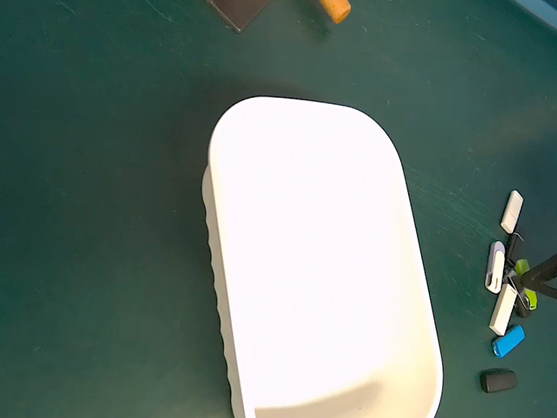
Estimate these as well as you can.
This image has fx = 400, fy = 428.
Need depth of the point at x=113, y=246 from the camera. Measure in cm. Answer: 28.2 centimetres
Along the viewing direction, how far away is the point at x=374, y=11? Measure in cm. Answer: 44.3 centimetres
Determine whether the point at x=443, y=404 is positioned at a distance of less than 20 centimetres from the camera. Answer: Nope
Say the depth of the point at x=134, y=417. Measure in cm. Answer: 26.4 centimetres
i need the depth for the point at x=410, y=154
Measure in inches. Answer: 16.5 inches
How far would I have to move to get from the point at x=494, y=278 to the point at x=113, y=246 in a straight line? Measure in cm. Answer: 38.0 centimetres
